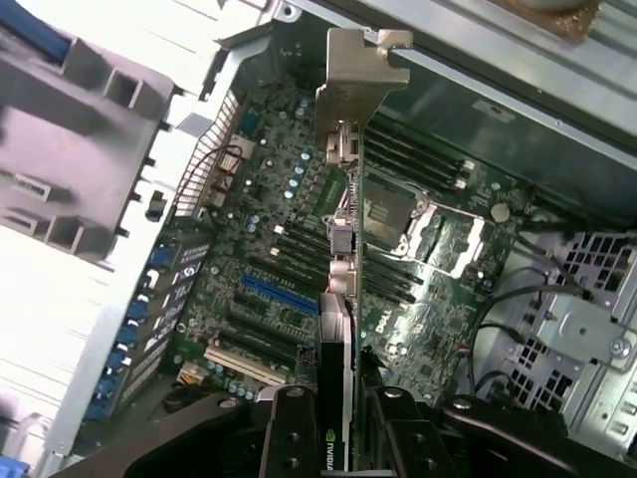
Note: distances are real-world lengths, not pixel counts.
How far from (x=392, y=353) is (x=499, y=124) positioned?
241 mm

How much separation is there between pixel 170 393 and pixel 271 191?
0.212 meters

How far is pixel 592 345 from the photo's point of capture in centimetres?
33.1

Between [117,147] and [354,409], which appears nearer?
[354,409]

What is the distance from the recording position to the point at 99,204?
402mm

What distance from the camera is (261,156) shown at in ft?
1.287

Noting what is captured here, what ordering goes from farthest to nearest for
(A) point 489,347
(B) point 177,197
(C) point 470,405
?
(A) point 489,347 > (B) point 177,197 > (C) point 470,405

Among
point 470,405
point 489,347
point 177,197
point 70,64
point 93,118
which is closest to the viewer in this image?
point 470,405

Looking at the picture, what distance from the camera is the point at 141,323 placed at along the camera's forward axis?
28.8cm

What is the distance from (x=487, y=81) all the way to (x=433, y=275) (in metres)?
0.208

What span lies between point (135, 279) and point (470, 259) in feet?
0.904

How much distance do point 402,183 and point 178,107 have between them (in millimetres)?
245

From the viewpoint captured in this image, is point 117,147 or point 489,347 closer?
point 117,147

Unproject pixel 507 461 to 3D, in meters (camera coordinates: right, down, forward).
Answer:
(0.042, 0.049, 0.087)

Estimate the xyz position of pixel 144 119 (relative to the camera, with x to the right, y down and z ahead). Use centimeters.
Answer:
(-17.7, -12.8, 39.9)

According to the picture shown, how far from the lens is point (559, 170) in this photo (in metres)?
0.329

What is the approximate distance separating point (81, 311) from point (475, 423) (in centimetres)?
43.7

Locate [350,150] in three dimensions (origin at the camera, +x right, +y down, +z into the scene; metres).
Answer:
(0.012, -0.033, 0.138)

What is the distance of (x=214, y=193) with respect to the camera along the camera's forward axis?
37.5 centimetres

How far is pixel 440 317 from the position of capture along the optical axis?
1.337 ft

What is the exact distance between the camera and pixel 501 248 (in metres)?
0.407

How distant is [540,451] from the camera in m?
0.080

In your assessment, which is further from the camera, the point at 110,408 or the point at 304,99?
the point at 304,99
